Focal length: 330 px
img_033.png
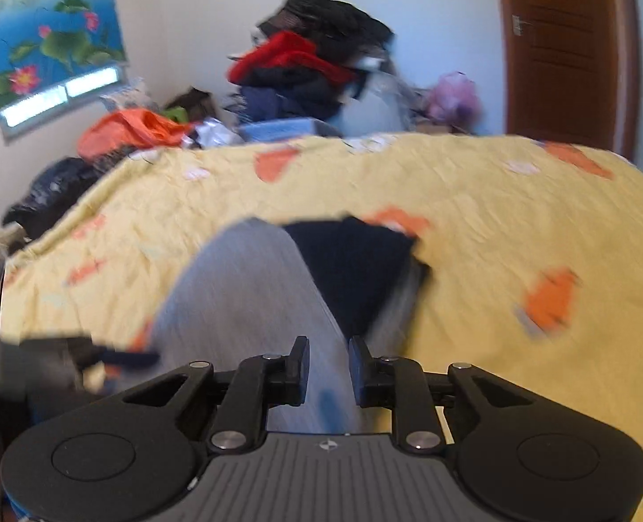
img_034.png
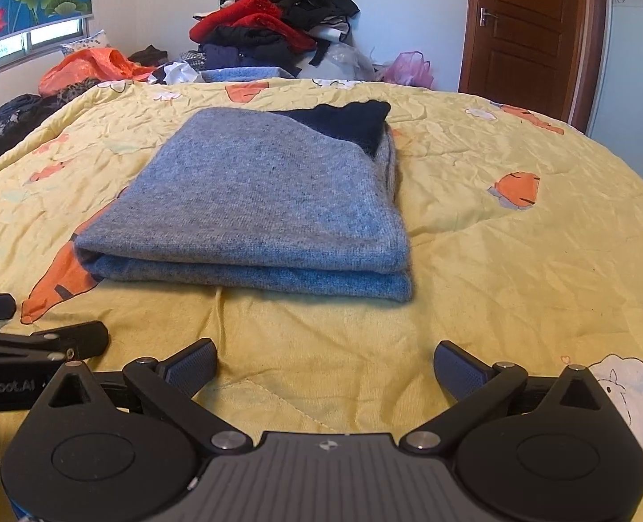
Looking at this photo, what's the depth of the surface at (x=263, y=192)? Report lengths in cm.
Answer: about 21.6 cm
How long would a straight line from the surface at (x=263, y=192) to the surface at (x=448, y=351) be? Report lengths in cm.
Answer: about 15.3 cm
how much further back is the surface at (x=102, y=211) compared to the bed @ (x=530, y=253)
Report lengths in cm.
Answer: about 4.7 cm
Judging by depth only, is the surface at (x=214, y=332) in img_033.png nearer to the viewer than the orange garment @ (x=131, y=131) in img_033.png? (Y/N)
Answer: Y
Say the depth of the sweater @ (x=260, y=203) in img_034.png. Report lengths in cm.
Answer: about 21.0 cm
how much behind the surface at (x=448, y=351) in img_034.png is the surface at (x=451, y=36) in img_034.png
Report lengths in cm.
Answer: about 161.0 cm
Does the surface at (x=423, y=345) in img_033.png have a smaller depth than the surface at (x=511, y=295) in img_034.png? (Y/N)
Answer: N
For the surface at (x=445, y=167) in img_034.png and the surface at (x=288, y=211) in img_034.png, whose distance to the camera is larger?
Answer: the surface at (x=445, y=167) in img_034.png
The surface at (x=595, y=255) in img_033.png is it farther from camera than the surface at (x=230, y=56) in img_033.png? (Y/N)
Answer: N
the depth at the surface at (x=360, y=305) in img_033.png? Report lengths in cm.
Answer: about 23.3 cm
